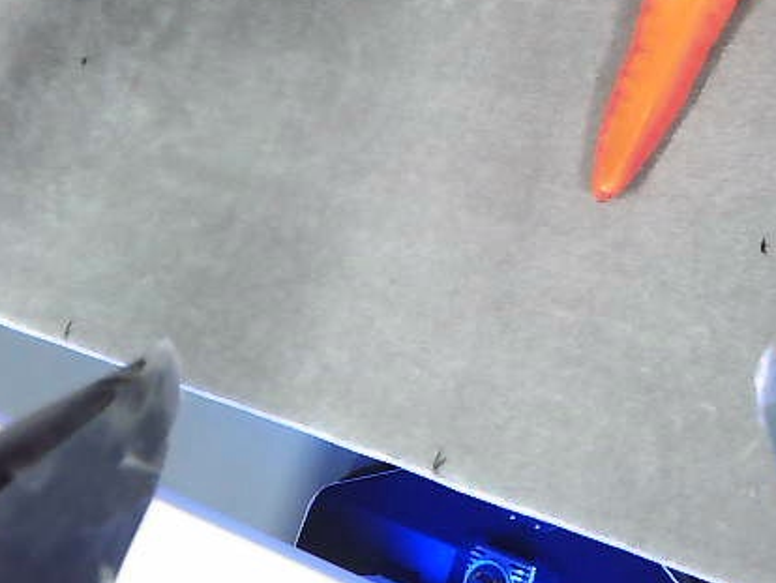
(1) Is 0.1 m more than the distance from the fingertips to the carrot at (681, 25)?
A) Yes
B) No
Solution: B
